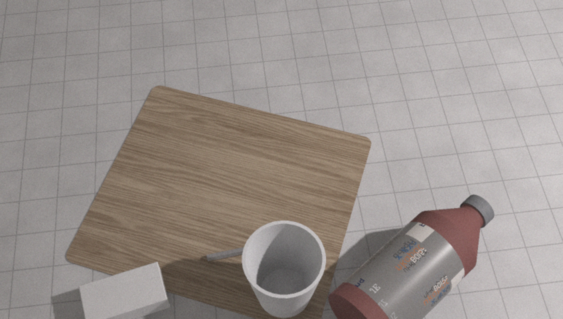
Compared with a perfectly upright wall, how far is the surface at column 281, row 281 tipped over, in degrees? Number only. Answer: 90
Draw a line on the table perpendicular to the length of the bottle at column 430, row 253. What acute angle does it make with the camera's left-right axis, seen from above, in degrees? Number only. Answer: 48
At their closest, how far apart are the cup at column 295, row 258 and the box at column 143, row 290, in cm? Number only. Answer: 7.8
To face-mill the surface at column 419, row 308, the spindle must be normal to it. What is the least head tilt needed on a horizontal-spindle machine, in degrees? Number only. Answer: 33
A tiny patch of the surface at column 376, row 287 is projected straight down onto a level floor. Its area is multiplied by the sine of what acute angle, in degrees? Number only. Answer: 81
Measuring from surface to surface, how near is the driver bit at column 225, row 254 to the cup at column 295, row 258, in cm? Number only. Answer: 2.3
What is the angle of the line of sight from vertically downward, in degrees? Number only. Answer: 32
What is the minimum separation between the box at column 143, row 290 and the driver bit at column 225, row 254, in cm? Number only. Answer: 4.5
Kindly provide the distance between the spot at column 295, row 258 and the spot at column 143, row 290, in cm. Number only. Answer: 14.1
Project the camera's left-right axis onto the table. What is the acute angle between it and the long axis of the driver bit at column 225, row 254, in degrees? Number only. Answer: 13
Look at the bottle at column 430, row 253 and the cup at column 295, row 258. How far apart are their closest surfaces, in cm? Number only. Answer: 1.3
